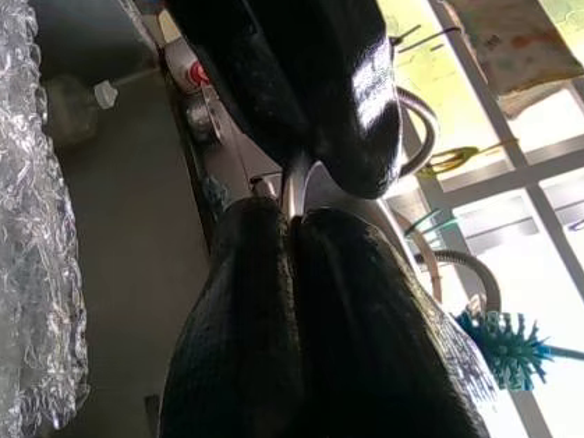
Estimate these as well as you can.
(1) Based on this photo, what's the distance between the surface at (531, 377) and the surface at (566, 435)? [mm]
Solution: Approx. 219 millimeters.
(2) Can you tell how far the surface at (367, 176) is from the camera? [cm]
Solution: Approx. 13 centimeters.
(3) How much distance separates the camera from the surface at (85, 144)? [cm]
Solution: Approx. 66 centimeters.
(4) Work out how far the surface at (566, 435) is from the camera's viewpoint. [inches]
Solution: Approx. 24 inches.
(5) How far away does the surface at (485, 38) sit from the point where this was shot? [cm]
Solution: Approx. 72 centimeters.
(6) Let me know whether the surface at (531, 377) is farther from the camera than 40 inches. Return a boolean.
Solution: False
